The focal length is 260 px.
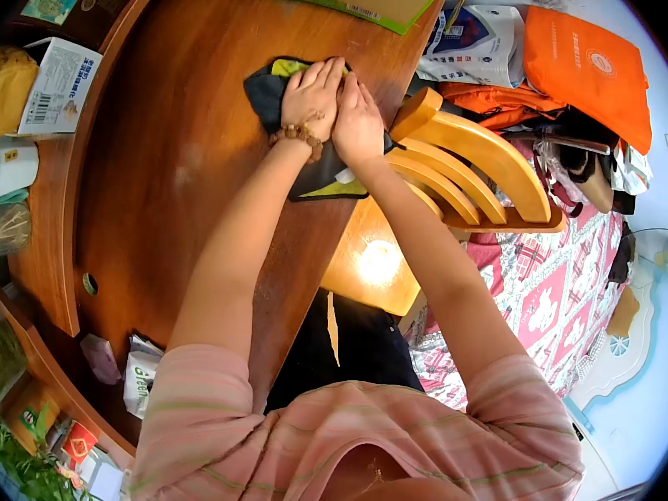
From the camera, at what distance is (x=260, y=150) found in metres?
0.38

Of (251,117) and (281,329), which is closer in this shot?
(251,117)

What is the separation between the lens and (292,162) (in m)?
0.32

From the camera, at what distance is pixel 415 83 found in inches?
26.18

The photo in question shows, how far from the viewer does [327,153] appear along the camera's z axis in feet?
1.28

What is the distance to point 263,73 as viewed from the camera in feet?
1.07

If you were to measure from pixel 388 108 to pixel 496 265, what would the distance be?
28.62 inches

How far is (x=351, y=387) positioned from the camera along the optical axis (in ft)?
0.88

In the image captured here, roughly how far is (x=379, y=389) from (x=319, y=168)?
32.6 centimetres

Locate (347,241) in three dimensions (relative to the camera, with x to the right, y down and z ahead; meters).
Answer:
(0.042, -0.026, 0.790)

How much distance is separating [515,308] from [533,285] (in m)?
0.13

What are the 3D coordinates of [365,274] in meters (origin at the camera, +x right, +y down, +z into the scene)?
(0.100, 0.078, 0.822)

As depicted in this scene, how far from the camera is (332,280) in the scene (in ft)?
2.64

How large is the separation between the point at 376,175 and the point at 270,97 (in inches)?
8.12

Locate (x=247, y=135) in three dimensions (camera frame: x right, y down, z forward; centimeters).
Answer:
(-13.8, -18.8, 37.2)

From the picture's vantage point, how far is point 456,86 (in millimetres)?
574

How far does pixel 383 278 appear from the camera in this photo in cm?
83.3

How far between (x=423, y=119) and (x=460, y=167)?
242 millimetres

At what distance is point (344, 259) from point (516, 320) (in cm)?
80.4
